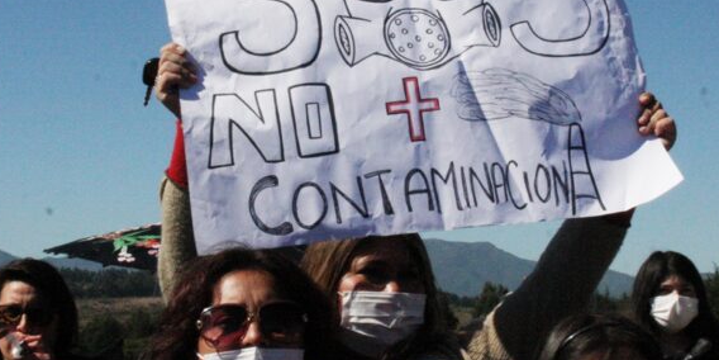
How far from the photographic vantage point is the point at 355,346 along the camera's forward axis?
347 cm

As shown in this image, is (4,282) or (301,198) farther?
(4,282)

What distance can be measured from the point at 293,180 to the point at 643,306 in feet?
10.8

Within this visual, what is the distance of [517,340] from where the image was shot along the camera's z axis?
3.66 metres

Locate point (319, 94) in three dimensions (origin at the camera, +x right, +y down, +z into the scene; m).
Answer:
(-0.14, -0.30, 3.90)

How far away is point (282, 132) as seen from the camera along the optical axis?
380 centimetres

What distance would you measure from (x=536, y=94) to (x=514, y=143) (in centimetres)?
22

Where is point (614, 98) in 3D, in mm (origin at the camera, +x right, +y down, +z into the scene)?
(904, -289, 3925)

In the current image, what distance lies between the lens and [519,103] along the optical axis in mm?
3911

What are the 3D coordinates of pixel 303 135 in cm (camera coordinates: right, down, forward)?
(-20, -16, 380)

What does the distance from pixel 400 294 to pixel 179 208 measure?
89 centimetres

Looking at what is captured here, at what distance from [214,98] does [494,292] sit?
64.1ft

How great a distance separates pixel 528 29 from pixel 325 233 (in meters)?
1.11

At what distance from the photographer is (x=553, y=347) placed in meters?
3.02

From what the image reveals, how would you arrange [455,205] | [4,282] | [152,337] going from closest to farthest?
[152,337]
[455,205]
[4,282]

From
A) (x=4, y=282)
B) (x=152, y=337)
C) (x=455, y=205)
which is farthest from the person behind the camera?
(x=4, y=282)

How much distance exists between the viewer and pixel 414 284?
3.52 meters

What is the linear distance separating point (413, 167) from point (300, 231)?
0.46 meters

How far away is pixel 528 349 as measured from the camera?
3679 mm

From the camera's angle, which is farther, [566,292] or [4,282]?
[4,282]

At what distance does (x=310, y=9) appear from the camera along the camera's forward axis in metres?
4.02

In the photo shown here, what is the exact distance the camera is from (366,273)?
354 cm
